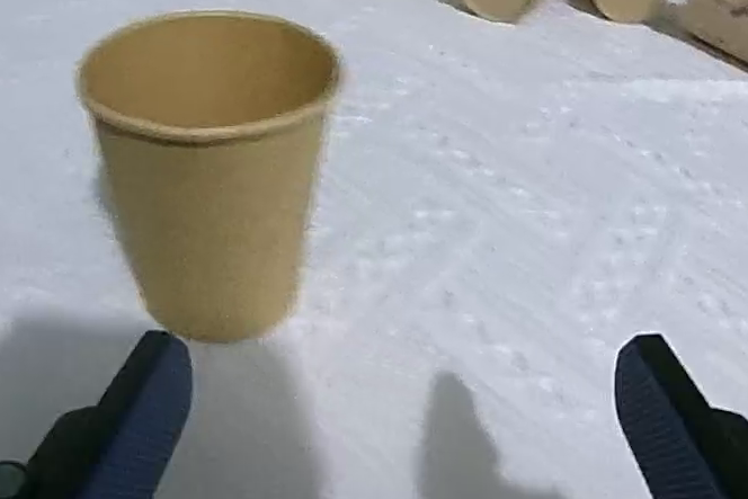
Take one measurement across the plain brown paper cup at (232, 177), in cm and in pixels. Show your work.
Actual span ≈ 5.6 cm
Edges: (100, 151), (311, 193)
Apparent span = √((311 − 100)² + (193 − 151)²) = 215 px
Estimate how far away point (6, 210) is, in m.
0.23
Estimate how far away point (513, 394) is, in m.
0.19
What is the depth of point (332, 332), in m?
0.21
